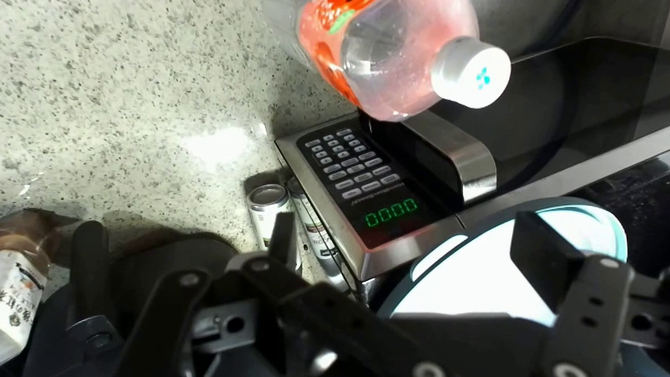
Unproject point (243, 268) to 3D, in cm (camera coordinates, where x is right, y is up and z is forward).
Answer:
(-2.7, -2.3, 11.5)

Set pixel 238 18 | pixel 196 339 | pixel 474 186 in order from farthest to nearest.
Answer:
pixel 238 18, pixel 474 186, pixel 196 339

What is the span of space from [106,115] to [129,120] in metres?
0.024

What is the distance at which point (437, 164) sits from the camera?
349 mm

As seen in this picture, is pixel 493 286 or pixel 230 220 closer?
pixel 493 286

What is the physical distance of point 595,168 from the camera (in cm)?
34.0

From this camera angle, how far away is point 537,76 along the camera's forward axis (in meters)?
0.538

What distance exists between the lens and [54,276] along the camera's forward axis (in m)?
0.489

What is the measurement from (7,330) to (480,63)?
0.431 meters

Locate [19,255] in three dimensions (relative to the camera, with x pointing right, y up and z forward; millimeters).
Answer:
(-324, -69, 408)

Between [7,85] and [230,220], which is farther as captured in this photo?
[230,220]

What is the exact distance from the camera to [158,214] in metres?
0.514

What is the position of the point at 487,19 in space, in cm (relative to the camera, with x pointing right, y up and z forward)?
(23.1, 25.5, 60.5)

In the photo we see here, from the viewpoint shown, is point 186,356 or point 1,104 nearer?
point 186,356

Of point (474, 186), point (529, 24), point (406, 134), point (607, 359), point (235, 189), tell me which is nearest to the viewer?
point (607, 359)

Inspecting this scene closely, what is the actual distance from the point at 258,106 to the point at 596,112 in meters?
0.383

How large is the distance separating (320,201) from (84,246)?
0.282 metres

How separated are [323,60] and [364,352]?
0.890ft

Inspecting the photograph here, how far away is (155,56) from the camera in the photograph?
17.08 inches

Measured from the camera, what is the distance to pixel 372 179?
38.4cm

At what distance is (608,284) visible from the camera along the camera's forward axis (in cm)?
10.6

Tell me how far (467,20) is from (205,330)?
27.3cm

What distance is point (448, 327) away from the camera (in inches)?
3.73
